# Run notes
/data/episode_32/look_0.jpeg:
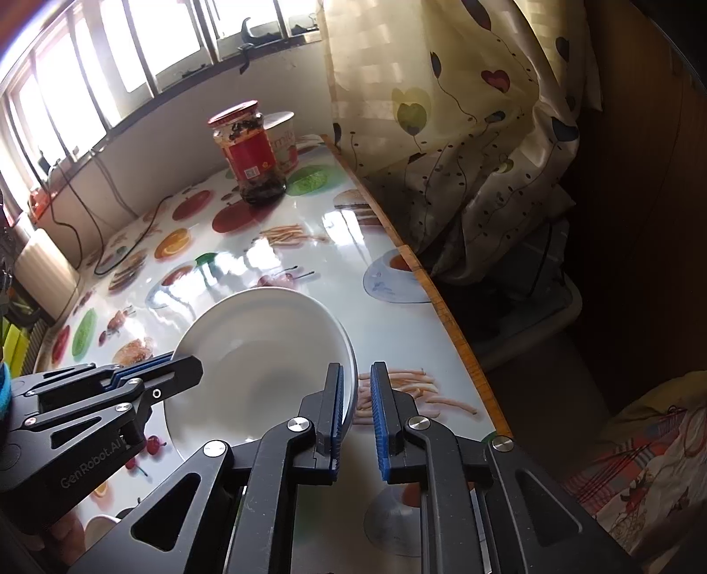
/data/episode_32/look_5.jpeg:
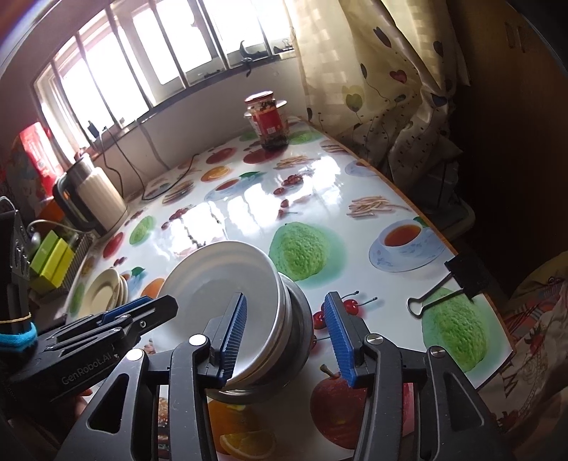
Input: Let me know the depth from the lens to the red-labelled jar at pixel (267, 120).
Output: 42cm
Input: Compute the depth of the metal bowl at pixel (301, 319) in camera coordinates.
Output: 16cm
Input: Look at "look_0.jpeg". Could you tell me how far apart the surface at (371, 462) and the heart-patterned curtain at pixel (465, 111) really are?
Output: 44cm
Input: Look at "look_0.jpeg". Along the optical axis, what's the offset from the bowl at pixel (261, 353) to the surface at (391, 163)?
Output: 25cm
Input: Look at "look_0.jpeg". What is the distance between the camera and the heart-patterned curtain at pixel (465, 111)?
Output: 31cm
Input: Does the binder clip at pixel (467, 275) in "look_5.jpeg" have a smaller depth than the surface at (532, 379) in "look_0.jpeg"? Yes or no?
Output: yes
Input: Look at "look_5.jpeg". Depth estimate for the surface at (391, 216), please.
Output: 25cm
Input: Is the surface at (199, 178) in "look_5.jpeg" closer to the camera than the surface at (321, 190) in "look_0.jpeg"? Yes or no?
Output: no
